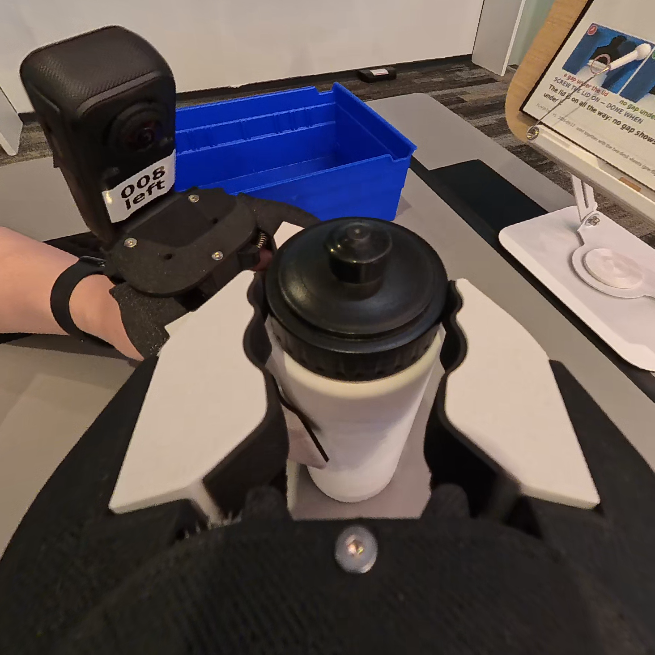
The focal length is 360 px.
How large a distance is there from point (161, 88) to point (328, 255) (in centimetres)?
9.1

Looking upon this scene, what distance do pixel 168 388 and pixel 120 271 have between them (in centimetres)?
11.9

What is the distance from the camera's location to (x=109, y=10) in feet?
6.606

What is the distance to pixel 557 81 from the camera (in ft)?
0.963

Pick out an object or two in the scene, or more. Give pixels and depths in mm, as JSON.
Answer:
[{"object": "blue bin", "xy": [304, 155], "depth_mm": 538}, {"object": "grey table", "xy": [629, 417], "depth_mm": 290}]

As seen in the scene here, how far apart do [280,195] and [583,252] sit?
14.00 inches

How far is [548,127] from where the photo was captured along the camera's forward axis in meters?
0.306

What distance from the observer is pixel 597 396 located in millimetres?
303

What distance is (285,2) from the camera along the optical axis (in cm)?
221.1

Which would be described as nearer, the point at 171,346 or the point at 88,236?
the point at 171,346

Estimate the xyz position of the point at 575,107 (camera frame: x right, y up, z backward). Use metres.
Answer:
(0.222, 0.198, -0.282)

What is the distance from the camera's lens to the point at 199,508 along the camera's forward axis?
2.65 inches

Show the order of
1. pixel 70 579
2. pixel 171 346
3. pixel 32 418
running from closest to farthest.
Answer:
pixel 70 579 → pixel 171 346 → pixel 32 418

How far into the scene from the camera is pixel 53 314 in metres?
0.280

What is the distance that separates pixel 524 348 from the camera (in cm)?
8.9

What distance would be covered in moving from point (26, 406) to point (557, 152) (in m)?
0.506

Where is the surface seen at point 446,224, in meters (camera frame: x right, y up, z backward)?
(0.159, 0.140, -0.448)
